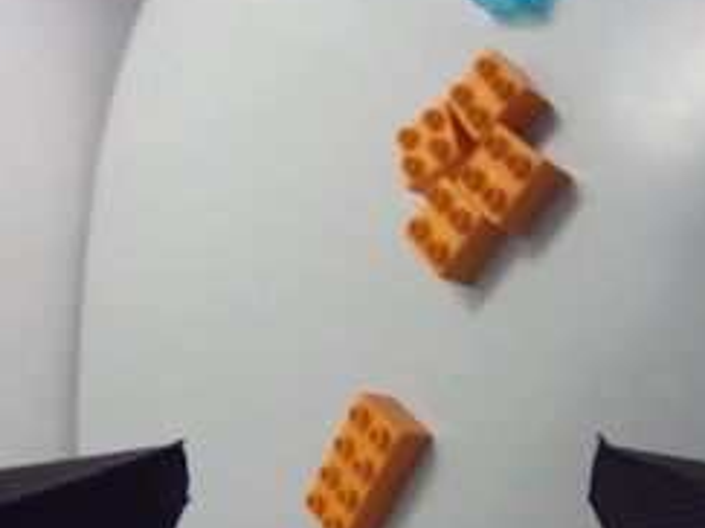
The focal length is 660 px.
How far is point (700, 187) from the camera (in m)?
0.203
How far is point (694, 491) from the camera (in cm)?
7.5
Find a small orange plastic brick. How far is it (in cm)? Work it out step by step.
Pixel: (378, 445)
Opposite edges: (329, 450), (400, 491)
Span in the image = sqrt((400 - 329)**2 + (491 - 450)**2) = 82 px
True span ~ 3.5 cm
Depth = focal length * true span / span in the image = 660 * 3.5 / 82 = 28.2 cm
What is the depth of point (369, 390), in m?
0.305
